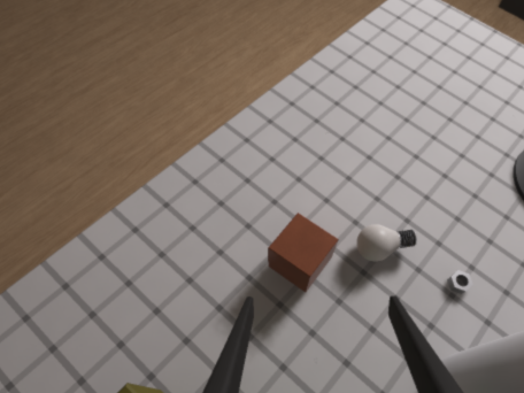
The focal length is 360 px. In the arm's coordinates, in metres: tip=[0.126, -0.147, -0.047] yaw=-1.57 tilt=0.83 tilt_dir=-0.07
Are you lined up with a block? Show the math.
Block: at (301, 252)
Going straight down, the gripper lands at: (312, 324)
Gap right in the picture ≈ -0.009 m
Gap up in the picture ≈ 0.036 m
Picture right, in the arm's axes = (cos(yaw), sin(yaw)) = (cos(-1.57), sin(-1.57)) = (0.001, -1.000)
Picture up, in the arm's axes = (-sin(yaw), cos(yaw)) = (1.000, 0.001)
Move = gap right × picture right + gap up × picture up = -0.009 × (0.001, -1.000) + 0.036 × (1.000, 0.001) = (0.036, 0.009) m
Target = tip + move = (0.126, -0.147) + (0.036, 0.009) = (0.162, -0.138) m
Distance to move = √(0.036² + 0.009²) = 0.037 m
Lined up (within 0.02 m)? 0.037 ≥ 0.02, so no
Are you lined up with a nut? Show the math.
Nut: at (463, 278)
Going straight down, the gripper lands at: (312, 324)
Gap right in the picture ≈ 0.102 m
Gap up in the picture ≈ 0.032 m
Picture right, in the arm's axes = (cos(yaw), sin(yaw)) = (cos(-1.57), sin(-1.57)) = (0.001, -1.000)
Picture up, in the arm's axes = (-sin(yaw), cos(yaw)) = (1.000, 0.001)
Move = gap right × picture right + gap up × picture up = 0.102 × (0.001, -1.000) + 0.032 × (1.000, 0.001) = (0.032, -0.102) m
Target = tip + move = (0.126, -0.147) + (0.032, -0.102) = (0.158, -0.249) m
Distance to move = √(0.032² + (-0.102)²) = 0.107 m
Lined up (within 0.02 m)? 0.107 ≥ 0.02, so no
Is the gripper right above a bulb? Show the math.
Bulb: at (383, 241)
Going straight down, the gripper lands at: (312, 324)
Gap right in the picture ≈ 0.043 m
Gap up in the picture ≈ 0.048 m
Picture right, in the arm's axes = (cos(yaw), sin(yaw)) = (cos(-1.57), sin(-1.57)) = (0.001, -1.000)
Picture up, in the arm's axes = (-sin(yaw), cos(yaw)) = (1.000, 0.001)
Move = gap right × picture right + gap up × picture up = 0.043 × (0.001, -1.000) + 0.048 × (1.000, 0.001) = (0.048, -0.043) m
Target = tip + move = (0.126, -0.147) + (0.048, -0.043) = (0.174, -0.190) m
Distance to move = √(0.048² + (-0.043)²) = 0.064 m
Lined up (within 0.02 m)? 0.064 ≥ 0.02, so no
